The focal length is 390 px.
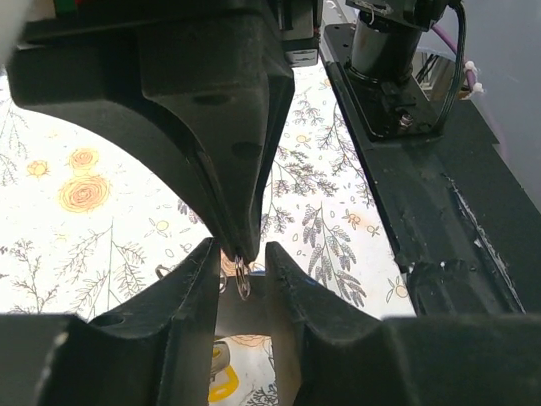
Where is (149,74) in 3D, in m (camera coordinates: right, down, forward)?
(-0.022, -0.023, 0.069)

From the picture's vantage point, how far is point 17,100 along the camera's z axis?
2.82 inches

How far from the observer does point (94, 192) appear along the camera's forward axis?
314 millimetres

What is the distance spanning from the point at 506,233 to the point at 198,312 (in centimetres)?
29.4

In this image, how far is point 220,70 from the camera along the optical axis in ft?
0.221

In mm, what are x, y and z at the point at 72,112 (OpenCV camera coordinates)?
(-41, -19, 78)

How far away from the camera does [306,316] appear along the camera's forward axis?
77mm

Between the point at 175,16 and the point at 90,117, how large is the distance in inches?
1.21

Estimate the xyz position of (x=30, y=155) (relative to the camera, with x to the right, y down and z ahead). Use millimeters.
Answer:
(-216, -43, 337)

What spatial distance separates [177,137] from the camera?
0.332 feet

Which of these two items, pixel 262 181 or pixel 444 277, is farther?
pixel 444 277

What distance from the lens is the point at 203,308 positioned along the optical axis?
0.086m

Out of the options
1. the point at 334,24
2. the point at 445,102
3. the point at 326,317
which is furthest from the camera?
the point at 334,24

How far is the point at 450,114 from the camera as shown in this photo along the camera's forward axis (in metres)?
0.388

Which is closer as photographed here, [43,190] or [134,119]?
[134,119]

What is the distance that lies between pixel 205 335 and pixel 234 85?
5.5cm

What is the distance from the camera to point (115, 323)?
0.227ft

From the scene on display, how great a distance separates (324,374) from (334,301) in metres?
0.039

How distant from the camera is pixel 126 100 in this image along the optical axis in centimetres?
7.7

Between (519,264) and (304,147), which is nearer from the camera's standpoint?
(519,264)

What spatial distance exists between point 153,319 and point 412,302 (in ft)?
0.758

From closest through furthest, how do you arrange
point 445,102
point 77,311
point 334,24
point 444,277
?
point 77,311
point 444,277
point 445,102
point 334,24

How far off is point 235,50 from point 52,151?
33.4 centimetres
